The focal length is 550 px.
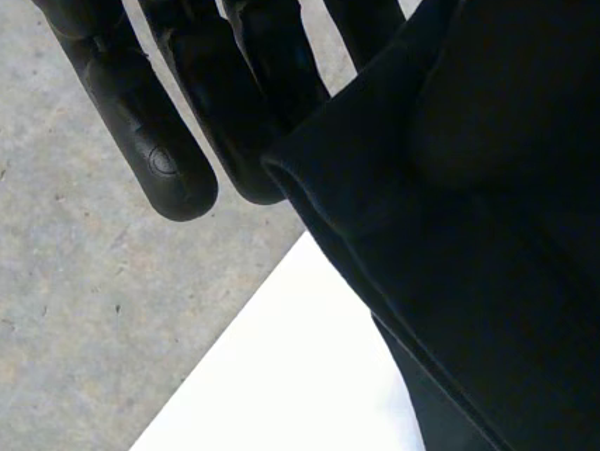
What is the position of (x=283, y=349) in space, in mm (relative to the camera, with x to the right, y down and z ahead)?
(-13, 101, 458)

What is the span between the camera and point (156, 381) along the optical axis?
57.3cm

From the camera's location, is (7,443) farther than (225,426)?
Yes

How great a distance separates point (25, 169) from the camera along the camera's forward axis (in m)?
0.524

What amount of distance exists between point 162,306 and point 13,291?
5.37 inches

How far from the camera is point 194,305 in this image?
0.579m

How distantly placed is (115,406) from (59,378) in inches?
2.40

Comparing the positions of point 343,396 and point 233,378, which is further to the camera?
point 233,378

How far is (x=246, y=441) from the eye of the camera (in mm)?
405

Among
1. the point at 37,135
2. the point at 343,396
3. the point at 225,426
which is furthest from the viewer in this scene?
the point at 37,135

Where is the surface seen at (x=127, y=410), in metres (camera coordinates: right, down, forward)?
(-0.173, 0.186, 0.568)

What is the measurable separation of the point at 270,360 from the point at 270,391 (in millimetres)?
35

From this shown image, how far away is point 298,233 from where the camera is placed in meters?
0.604

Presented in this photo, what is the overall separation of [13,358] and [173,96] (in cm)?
29.4

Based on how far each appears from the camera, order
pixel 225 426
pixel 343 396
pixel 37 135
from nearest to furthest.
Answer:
pixel 343 396 → pixel 225 426 → pixel 37 135

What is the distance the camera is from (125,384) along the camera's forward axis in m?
0.565

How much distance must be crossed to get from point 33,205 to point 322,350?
313 mm

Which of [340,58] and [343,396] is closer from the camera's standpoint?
[343,396]

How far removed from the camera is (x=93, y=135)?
0.538m

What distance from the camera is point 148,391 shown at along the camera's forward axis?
57.2cm

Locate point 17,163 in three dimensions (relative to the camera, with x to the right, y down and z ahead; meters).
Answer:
(-0.262, -0.058, 0.521)

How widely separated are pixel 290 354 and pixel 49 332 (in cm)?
25.2

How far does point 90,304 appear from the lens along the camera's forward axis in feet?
1.803
